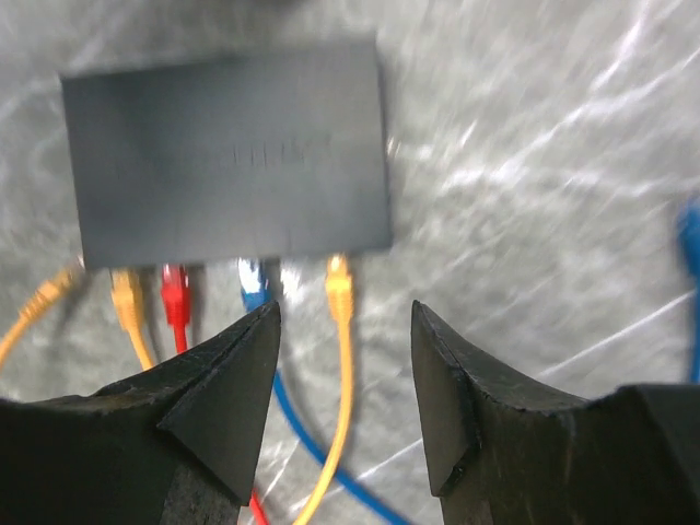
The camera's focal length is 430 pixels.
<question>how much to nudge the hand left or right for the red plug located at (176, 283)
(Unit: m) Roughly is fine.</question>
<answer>left: 0.09 m</answer>
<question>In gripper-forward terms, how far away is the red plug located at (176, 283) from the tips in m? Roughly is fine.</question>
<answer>0.05 m</answer>
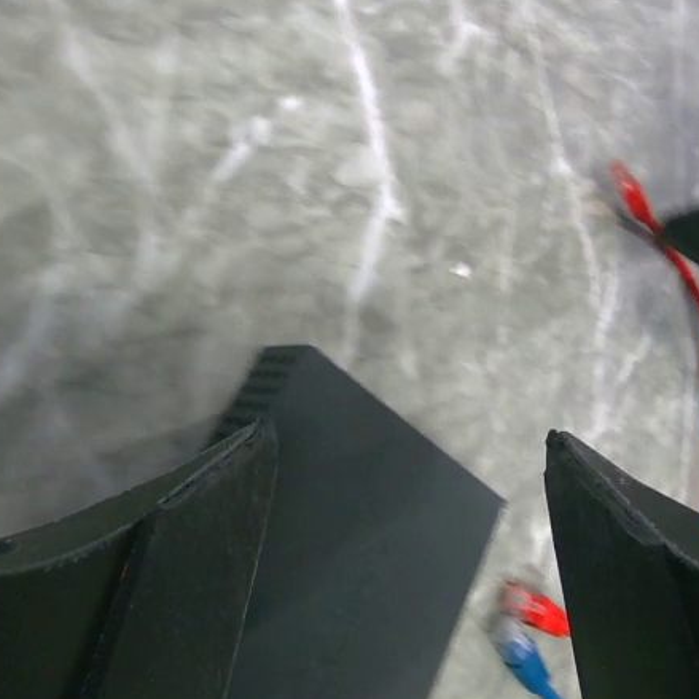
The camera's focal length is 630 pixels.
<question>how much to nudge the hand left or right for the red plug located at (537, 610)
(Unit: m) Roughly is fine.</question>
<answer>right: 0.05 m</answer>
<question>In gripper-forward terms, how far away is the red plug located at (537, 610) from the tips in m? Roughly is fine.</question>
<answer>0.01 m</answer>
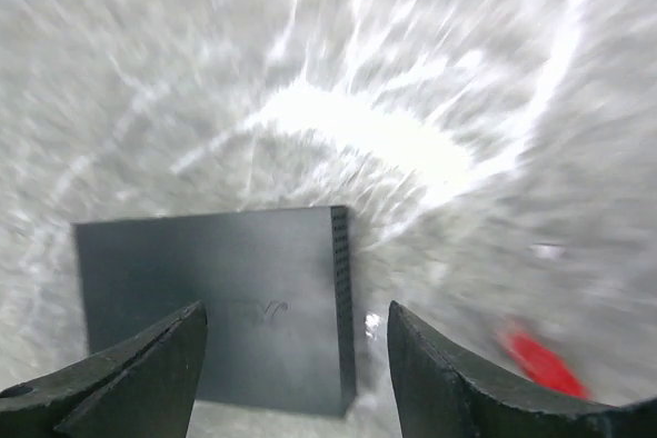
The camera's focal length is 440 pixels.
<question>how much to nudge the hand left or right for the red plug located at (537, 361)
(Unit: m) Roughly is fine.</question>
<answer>right: 0.10 m</answer>
